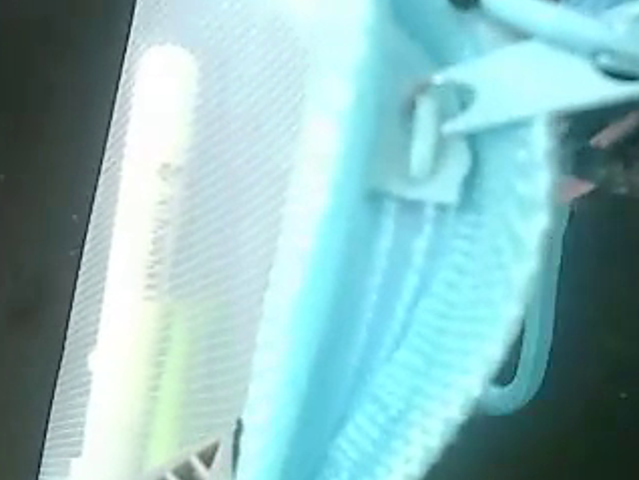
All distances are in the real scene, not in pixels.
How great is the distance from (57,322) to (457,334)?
264 millimetres

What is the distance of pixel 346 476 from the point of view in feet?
0.347

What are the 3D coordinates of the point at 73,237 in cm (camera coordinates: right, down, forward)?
(-9.7, -0.1, 36.1)

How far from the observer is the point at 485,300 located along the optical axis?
0.099m

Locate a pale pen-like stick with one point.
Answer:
(151, 266)

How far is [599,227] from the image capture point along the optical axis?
297mm

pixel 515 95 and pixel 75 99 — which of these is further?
pixel 75 99

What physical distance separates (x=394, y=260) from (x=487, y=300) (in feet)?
0.044

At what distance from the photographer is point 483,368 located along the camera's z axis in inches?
3.80

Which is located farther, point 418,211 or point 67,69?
point 67,69

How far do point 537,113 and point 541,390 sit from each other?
0.611ft

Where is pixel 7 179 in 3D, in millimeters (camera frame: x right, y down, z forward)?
(-132, -25, 393)

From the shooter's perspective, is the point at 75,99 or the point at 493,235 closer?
the point at 493,235

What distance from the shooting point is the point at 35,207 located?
0.378 m

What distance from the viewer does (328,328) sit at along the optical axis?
0.106 meters

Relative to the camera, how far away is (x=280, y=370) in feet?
0.342

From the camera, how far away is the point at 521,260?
9.8cm
